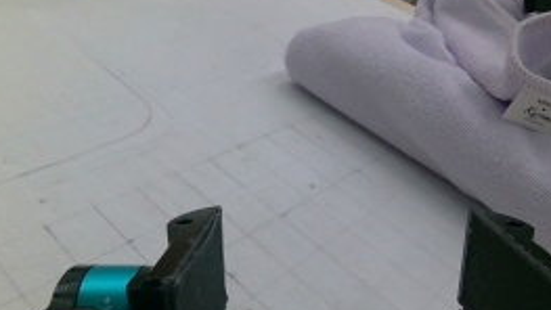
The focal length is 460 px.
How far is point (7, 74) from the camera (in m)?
0.23
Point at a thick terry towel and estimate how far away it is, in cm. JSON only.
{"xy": [424, 78], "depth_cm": 22.7}
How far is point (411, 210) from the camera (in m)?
0.22
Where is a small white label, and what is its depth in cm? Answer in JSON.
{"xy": [545, 114], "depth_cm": 20.3}
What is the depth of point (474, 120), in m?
0.21
